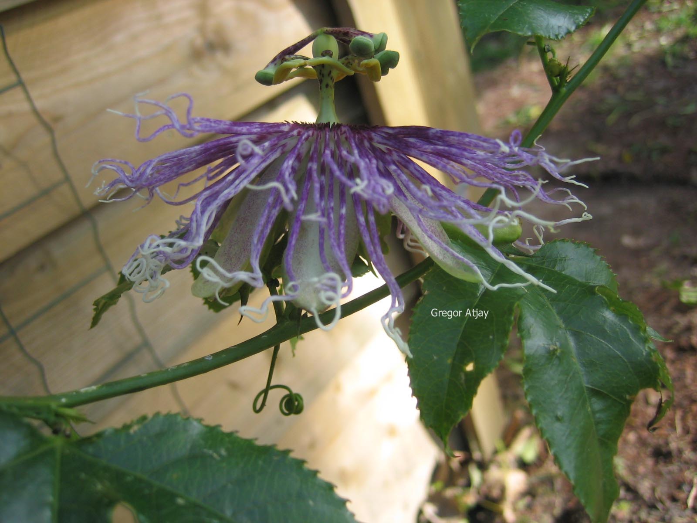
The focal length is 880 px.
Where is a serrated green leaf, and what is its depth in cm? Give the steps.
Position in the image: (458, 337)
Opposite edges: (432, 428), (482, 249)
Apparent span = √((482 - 432)² + (428 - 249)²) = 186 px
True span ≈ 2.7 cm
Distance = focal length · true span / apparent span = 880 · 2.7 / 186 = 12.8 cm
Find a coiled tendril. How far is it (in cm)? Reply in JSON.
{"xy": [285, 403], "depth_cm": 15.2}
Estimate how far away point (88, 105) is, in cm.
18.0
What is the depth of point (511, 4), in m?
0.139
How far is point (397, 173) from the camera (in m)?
0.129
